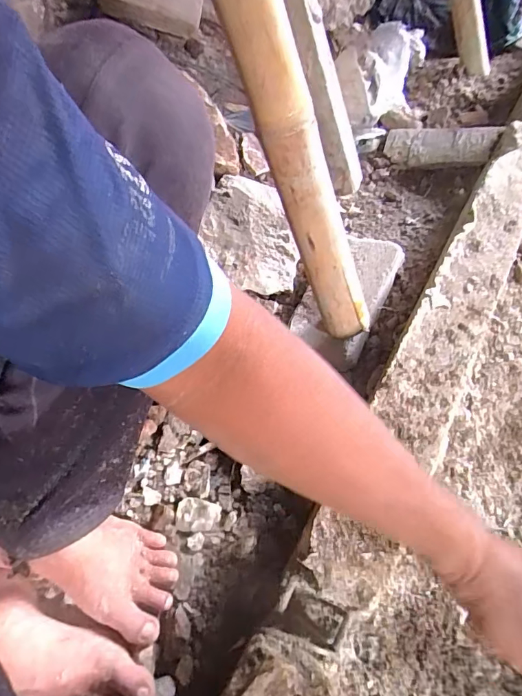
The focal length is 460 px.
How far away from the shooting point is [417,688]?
0.423 metres

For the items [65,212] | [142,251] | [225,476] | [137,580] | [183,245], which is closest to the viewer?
[65,212]

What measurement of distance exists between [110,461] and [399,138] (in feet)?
2.143

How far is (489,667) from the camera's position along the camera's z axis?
432 millimetres

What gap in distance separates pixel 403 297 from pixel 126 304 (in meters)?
0.483

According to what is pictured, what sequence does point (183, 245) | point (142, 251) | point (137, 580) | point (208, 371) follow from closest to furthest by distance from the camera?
point (142, 251) < point (183, 245) < point (208, 371) < point (137, 580)

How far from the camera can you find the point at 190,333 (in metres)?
0.234

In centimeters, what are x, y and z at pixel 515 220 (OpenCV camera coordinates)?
(31.8, -16.0, 57.8)

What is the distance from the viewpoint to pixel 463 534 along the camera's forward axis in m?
0.306

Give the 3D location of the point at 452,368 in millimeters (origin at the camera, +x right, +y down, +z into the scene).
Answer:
(205, 22, 496)

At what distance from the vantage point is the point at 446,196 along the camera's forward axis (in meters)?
0.695

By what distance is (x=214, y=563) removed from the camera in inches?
20.45

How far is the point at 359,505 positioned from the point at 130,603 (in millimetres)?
296

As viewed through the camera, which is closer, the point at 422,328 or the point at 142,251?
the point at 142,251

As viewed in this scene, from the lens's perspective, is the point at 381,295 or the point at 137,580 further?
the point at 381,295

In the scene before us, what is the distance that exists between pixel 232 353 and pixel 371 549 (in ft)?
0.850

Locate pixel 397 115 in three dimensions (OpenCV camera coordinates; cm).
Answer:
(21.5, -36.4, 72.0)

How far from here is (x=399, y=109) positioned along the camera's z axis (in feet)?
2.332

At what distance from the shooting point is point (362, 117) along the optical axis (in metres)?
0.683

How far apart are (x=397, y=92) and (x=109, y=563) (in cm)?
74.8

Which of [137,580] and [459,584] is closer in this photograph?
[459,584]

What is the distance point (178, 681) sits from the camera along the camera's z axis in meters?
0.461

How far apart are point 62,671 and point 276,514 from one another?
253 mm
